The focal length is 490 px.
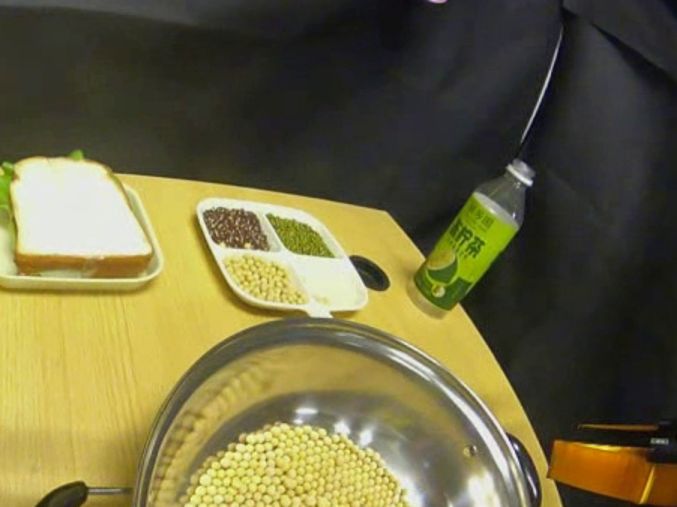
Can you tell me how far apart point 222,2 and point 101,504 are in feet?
1.78

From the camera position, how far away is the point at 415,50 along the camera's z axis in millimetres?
622

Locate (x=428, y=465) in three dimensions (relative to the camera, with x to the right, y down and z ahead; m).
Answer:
(0.078, 0.155, 0.309)

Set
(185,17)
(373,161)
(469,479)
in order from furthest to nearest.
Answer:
1. (373,161)
2. (185,17)
3. (469,479)

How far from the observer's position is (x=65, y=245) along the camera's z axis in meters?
0.28

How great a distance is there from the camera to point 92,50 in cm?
41.7

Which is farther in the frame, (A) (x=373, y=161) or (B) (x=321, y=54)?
(A) (x=373, y=161)

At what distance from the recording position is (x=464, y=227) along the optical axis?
448mm

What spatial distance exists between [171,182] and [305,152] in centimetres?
22.2

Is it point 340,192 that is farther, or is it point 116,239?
point 340,192

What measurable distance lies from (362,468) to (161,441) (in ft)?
0.55

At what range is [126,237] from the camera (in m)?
0.32

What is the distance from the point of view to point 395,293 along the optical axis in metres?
0.48

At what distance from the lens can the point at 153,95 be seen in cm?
50.1

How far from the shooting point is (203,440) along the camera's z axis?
8.96 inches

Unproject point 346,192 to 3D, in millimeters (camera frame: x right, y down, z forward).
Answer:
(16, -100, 719)

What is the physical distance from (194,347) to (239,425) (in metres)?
0.08

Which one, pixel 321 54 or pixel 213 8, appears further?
pixel 321 54

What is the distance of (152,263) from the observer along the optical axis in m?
0.34

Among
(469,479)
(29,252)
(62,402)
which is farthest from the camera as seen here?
(469,479)

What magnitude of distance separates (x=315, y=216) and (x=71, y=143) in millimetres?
287

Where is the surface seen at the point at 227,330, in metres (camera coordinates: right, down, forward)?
(-0.082, 0.065, 0.344)

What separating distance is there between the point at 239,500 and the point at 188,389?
0.09 metres
